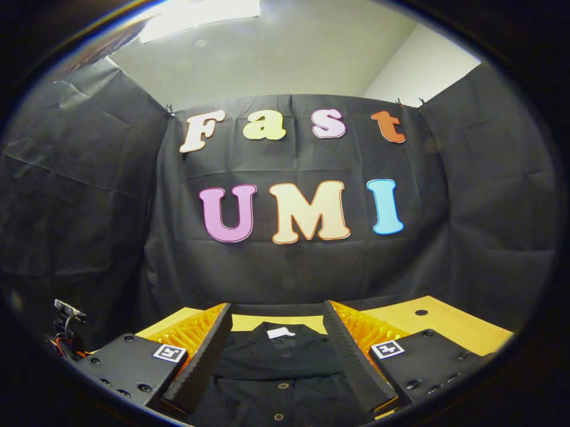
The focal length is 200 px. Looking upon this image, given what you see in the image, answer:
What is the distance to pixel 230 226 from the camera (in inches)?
35.02

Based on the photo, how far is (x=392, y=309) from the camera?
0.630m

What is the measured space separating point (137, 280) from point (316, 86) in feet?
7.726

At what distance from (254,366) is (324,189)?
0.835 m

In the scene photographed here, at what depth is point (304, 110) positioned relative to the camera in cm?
100.7

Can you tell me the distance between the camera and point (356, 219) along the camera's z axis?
34.32 inches

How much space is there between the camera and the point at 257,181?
923 mm

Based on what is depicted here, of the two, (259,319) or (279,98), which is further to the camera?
(279,98)

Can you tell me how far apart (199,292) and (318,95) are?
4.856ft

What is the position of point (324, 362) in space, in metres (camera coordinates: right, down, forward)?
(0.109, 0.411, 0.338)

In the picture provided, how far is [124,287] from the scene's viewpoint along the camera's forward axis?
653mm

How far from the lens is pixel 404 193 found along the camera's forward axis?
884 mm

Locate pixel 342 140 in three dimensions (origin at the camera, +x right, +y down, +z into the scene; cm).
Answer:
(31.0, -45.2, 95.7)

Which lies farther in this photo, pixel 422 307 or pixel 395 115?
pixel 395 115

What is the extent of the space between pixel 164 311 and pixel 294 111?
4.815ft

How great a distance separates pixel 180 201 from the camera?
0.908 metres

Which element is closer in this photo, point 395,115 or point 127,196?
point 127,196

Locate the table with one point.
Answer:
[430,323]
